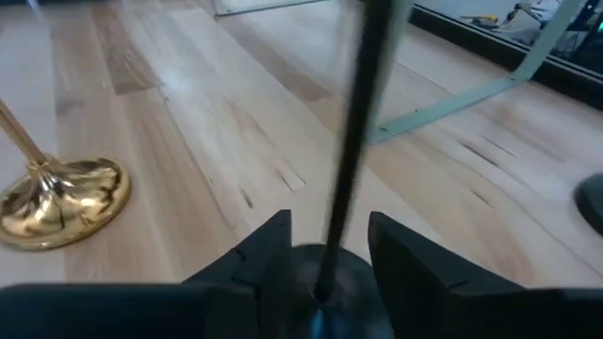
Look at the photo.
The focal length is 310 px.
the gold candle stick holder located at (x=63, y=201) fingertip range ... 14.3 cm
